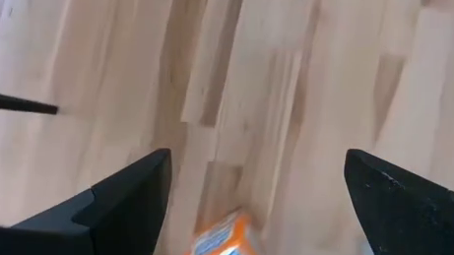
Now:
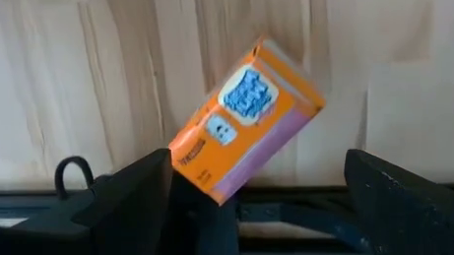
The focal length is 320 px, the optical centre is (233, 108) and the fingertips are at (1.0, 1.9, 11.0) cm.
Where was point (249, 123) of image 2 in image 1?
out of view
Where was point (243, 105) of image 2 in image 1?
out of view
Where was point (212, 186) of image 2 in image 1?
out of view
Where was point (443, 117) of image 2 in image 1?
out of view
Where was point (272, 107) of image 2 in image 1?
out of view
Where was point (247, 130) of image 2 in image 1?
out of view
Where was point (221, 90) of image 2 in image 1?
out of view
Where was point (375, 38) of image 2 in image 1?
[309, 229]
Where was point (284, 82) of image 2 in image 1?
out of view
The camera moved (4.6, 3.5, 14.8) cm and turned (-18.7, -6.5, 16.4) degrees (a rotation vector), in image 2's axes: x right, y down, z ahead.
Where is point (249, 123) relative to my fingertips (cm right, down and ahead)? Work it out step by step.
Match in image 1: out of view, so can't triangulate
Depth by eye ~ 14.2 cm
Right of the camera = (x - centre x) * depth / focal length = (249 - 233) * 14.2 / 320 = 0.7 cm
Down from the camera = (y - centre y) * depth / focal length = (123 - 108) * 14.2 / 320 = 0.7 cm
Offset = (right, down, depth) - fingertips = (0.7, 0.7, 14.2) - (1.0, 1.9, 11.0) = (-0.3, -1.2, 3.2) cm
Would the fingertips close on that exact spot? no
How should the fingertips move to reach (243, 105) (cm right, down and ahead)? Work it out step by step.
Match in image 1: out of view, so can't triangulate
Depth by eye ~ 14.0 cm
Right of the camera = (x - centre x) * depth / focal length = (243 - 233) * 14.0 / 320 = 0.4 cm
Down from the camera = (y - centre y) * depth / focal length = (105 - 108) * 14.0 / 320 = -0.1 cm
Offset = (right, down, depth) - fingertips = (0.4, -0.1, 14.0) - (1.0, 1.9, 11.0) = (-0.6, -2.0, 3.0) cm
Would the fingertips close on that exact spot? no
